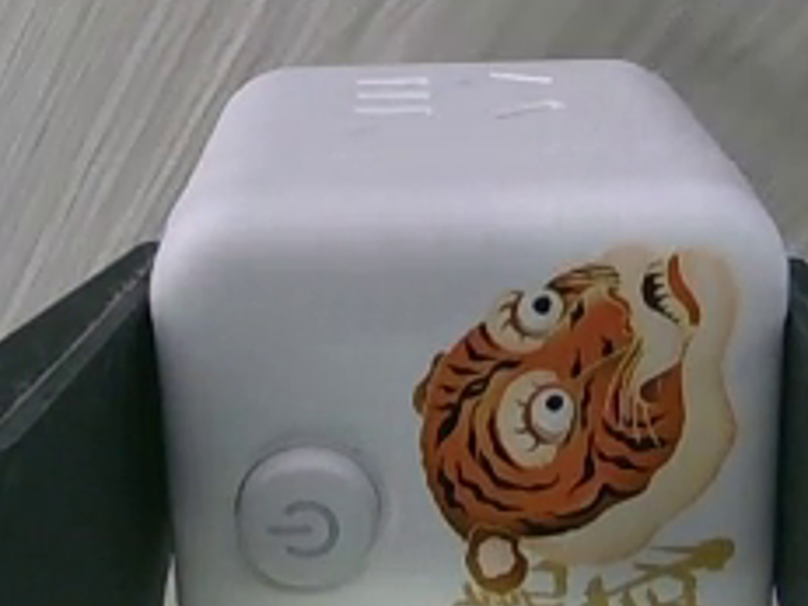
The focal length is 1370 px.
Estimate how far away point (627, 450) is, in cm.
11.7
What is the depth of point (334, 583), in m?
0.117
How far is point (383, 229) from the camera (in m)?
0.115
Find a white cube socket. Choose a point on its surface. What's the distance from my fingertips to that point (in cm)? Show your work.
Where the fingertips would meet: pixel (476, 283), depth ≈ 14.9 cm
White cube socket: pixel (470, 303), depth ≈ 11.4 cm
Ahead = object depth - fingertip depth = 11.4 - 14.9 = -3.5 cm
Right of the fingertips ≈ 0.0 cm
Down from the fingertips ≈ -0.3 cm
Total distance = sqrt(ahead^2 + right^2 + down^2) = sqrt((-3.5)^2 + 0.0^2 + (-0.3)^2) = 3.5 cm
